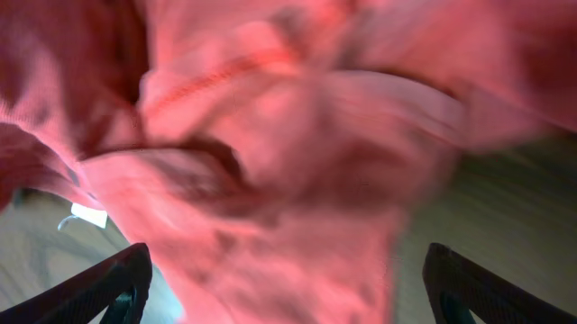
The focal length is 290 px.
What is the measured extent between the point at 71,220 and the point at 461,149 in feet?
0.87

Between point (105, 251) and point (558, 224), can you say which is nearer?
point (558, 224)

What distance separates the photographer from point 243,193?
0.17 metres

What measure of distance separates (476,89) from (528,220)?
6.9 cm

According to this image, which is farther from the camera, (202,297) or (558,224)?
(202,297)

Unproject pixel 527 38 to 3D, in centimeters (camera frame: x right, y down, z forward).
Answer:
(12.1, -6.1, 14.5)

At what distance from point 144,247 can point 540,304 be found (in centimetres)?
10.9

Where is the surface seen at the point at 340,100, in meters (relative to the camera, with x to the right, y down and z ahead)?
(0.030, -0.034, 0.164)

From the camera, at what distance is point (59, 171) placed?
0.21 m

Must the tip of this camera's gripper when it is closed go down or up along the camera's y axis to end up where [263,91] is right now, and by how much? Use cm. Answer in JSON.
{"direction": "up", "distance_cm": 7.5}

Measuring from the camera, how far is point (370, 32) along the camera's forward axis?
0.17 meters

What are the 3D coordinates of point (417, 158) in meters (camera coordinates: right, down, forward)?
(0.070, -0.001, 0.155)

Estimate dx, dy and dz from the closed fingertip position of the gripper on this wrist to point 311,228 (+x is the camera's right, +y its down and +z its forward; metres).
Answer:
(0.014, 0.002, 0.064)

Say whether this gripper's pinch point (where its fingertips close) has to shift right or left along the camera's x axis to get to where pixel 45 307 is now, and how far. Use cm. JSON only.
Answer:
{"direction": "left", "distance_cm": 5.0}

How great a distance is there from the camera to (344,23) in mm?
167

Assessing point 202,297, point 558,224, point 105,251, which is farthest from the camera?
point 105,251

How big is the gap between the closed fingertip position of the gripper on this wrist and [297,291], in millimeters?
81

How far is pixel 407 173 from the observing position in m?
0.15

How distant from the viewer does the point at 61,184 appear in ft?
0.71

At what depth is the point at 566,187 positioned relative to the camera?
138mm

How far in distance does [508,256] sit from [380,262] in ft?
0.20

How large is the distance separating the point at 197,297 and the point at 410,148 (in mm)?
151

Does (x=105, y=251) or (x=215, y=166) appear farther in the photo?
(x=105, y=251)

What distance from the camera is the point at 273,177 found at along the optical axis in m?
0.17

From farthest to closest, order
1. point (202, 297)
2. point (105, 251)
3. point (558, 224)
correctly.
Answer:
point (105, 251), point (202, 297), point (558, 224)

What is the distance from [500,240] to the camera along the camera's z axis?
14.4 cm

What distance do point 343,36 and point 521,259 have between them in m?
0.15
